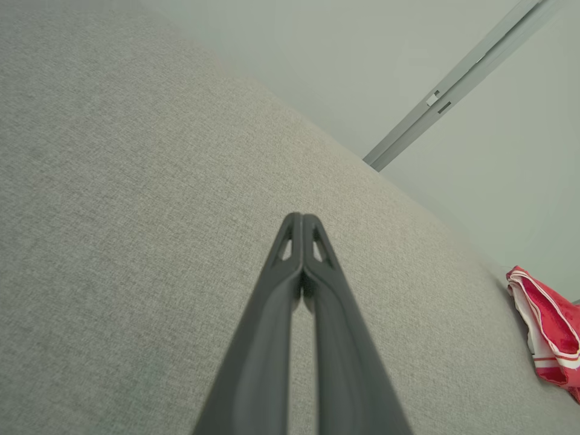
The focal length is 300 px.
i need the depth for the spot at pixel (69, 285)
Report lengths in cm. 14.4 centimetres
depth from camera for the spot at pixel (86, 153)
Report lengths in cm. 18.5 centimetres
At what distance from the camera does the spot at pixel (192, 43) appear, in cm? 35.8 centimetres
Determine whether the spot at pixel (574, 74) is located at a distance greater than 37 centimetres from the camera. yes
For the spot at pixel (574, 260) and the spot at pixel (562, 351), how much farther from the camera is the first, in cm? 49.4 centimetres
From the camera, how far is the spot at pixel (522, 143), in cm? 68.4 centimetres
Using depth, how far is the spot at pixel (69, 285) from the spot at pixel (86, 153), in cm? 8.8 centimetres
